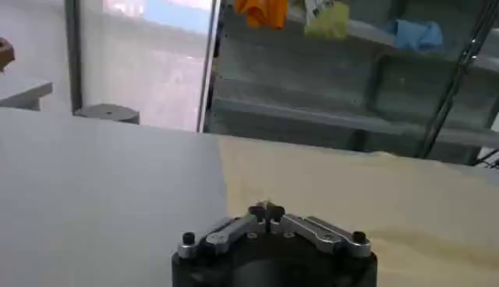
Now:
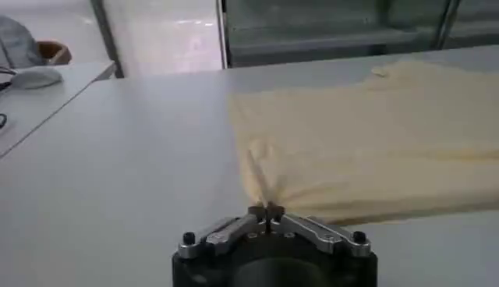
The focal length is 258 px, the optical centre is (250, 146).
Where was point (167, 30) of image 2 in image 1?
[147, 60]
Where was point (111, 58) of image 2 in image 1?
[72, 72]
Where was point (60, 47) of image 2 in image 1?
[2, 44]
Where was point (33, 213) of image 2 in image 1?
out of view
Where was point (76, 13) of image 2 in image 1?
[43, 15]
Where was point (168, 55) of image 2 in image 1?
[141, 86]
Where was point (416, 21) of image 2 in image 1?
[403, 116]
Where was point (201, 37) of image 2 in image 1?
[183, 77]
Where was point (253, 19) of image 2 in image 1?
[244, 73]
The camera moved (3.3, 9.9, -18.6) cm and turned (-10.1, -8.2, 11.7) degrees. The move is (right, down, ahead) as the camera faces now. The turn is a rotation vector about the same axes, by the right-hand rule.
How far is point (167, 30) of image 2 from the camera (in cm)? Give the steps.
Same point in image 1: (147, 60)
Lens distortion: small
Corrected for the turn = (147, 60) rotated by (10.1, 8.2, -11.7) degrees = (162, 32)
Disparity in x = 162 - 167 = -5 px, too small to triangulate
Depth by eye ≈ 159.5 cm
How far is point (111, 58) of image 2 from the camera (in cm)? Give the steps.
Same point in image 1: (72, 72)
Lens distortion: small
Corrected for the turn = (72, 72) rotated by (10.1, 8.2, -11.7) degrees = (99, 63)
Disparity in x = 99 - 111 = -12 px
Pixels from centre = 99 - 250 = -151 px
Depth = (focal length × move right - pixels from centre × move ahead) / disparity = (258 × 3.3 - (-151) × (-18.6)) / (-12) = (851.4 - 2808.6) / (-12) = -1957.2 / (-12) = 163.1 cm
